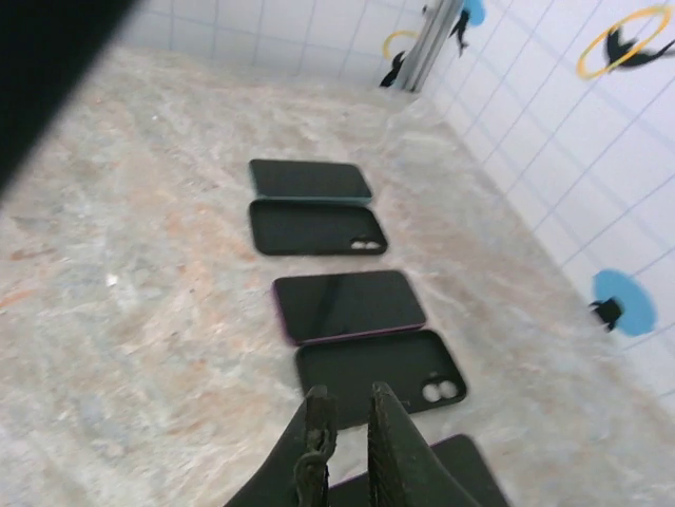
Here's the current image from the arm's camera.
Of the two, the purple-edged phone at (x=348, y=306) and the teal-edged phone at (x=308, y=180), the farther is the teal-edged phone.
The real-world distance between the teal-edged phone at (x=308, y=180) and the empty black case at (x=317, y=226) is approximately 7.3 cm.
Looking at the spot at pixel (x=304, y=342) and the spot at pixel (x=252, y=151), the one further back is the spot at pixel (x=252, y=151).
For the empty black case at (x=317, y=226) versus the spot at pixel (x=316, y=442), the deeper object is the empty black case at (x=317, y=226).
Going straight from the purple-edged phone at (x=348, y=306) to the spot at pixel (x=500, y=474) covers 18.8 cm.
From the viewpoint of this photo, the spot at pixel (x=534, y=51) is 60.9 cm away.
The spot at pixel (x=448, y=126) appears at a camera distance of 75.5 cm.
